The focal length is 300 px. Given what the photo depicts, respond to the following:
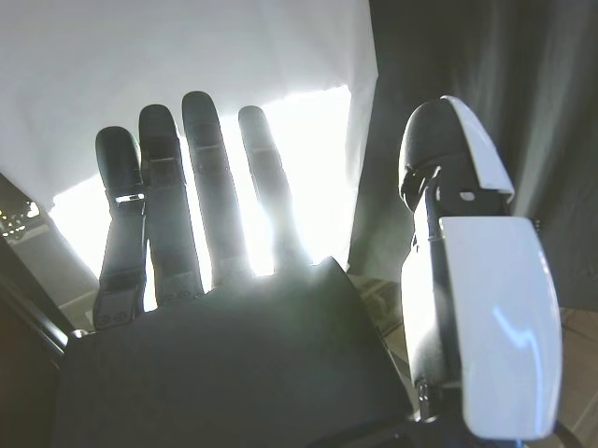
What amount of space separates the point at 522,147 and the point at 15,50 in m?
0.919

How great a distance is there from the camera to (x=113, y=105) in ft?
0.987

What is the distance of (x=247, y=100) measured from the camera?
1.245 ft

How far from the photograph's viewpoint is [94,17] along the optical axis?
271 mm

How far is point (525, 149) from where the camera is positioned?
0.698 metres

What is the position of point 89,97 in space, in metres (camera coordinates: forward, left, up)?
(0.287, 0.213, 0.145)

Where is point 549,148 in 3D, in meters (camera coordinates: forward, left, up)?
(0.665, -0.584, 0.215)

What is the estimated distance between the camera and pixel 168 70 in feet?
1.054

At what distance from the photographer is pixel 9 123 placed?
0.259 m

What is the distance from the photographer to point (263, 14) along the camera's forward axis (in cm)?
35.8

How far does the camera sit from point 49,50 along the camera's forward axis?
25.9 cm

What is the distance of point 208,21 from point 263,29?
7.1 cm

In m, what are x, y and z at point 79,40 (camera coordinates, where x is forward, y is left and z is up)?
(0.270, 0.213, 0.194)

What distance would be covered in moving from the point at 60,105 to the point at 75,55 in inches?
2.00

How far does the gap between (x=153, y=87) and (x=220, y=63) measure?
85 mm

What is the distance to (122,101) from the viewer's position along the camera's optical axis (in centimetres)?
30.4

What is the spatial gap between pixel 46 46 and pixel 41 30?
0.013 metres

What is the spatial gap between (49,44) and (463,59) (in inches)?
26.72
